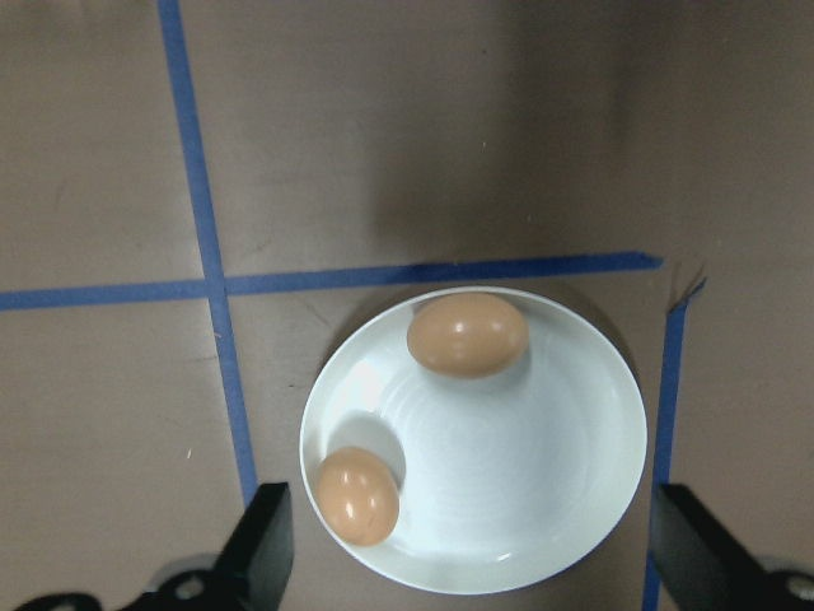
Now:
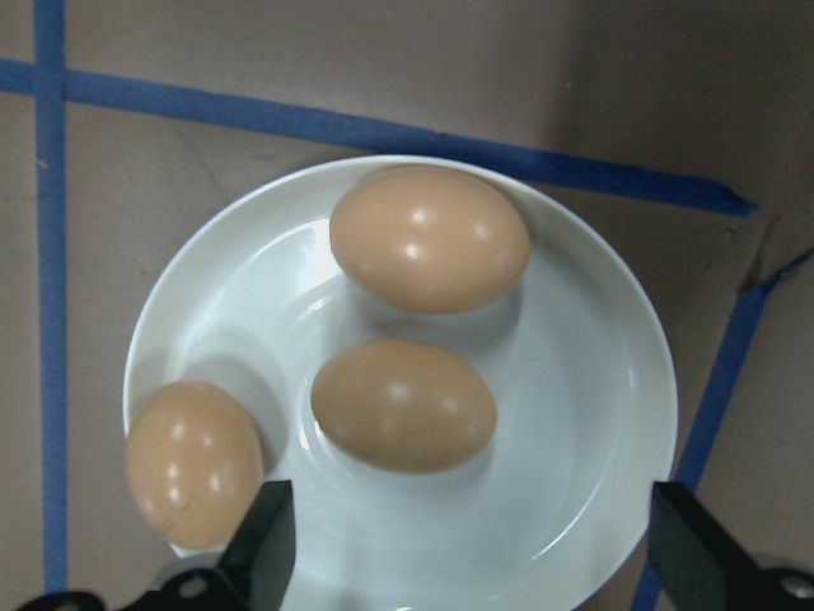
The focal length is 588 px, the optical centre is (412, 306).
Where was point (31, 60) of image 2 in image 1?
[203, 277]
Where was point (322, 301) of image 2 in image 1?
[406, 378]
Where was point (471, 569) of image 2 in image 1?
[538, 523]
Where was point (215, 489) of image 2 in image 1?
[374, 508]
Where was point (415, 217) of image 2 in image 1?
[456, 328]
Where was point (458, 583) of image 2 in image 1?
[532, 534]
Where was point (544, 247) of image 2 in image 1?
[538, 318]
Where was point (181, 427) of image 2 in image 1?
[346, 476]
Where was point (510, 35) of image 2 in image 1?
[488, 199]
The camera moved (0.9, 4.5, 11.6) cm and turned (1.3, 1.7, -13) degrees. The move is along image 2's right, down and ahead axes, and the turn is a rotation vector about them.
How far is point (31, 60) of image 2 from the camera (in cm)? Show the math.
Match in image 1: (203, 277)
Lens distortion: small
Without the rotation = (203, 277) rotated by (-1.3, -1.7, 13) degrees = (194, 241)
Shift in y = 241 - 60 = 181 px
Pixels from centre = 241 - 306 = -65 px
Depth = (focal length * move down - pixels from centre * move ahead) / shift = (588 * 4.5 - (-65) * 11.6) / 181 = (2646 - (-754)) / 181 = 3400 / 181 = 18.8 cm
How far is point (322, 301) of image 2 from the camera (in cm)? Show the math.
Match in image 1: (406, 378)
Lens distortion: small
Without the rotation = (406, 378) rotated by (-1.3, -1.7, 13) degrees = (371, 386)
Shift in y = 386 - 301 = 85 px
Pixels from centre = 386 - 306 = 80 px
Depth = (focal length * move down - pixels from centre * move ahead) / shift = (588 * 4.5 - 80 * 11.6) / 85 = (2646 - 928) / 85 = 1718 / 85 = 20.2 cm
